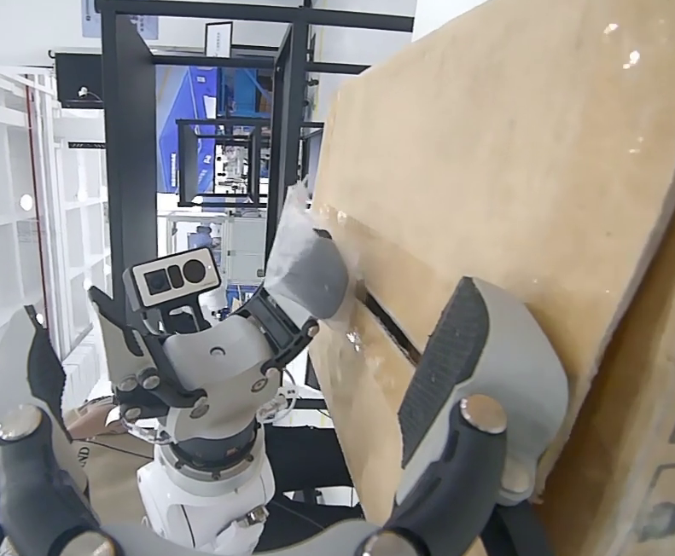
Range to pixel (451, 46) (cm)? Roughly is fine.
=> 15 cm or so.
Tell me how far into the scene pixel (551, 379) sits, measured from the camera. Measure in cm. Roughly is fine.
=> Looks like 8 cm.
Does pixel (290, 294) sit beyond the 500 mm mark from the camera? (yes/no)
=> no
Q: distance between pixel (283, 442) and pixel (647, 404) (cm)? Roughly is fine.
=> Best guess: 97 cm.
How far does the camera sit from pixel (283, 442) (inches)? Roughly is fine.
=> Estimated at 38 in.
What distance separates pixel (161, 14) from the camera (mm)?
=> Around 637 mm.
